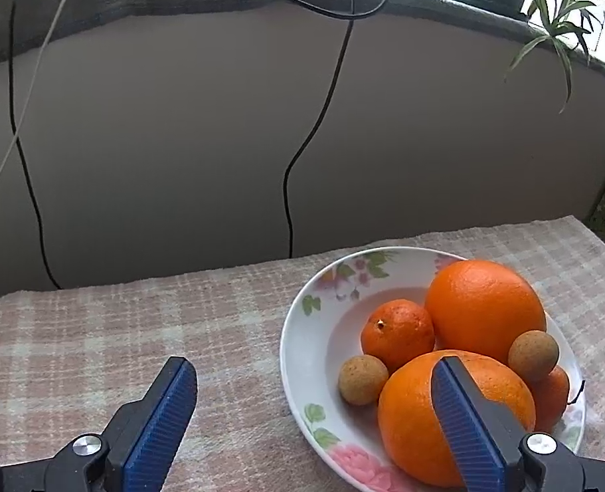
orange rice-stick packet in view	false
pixel (16, 384) depth estimate	181 mm
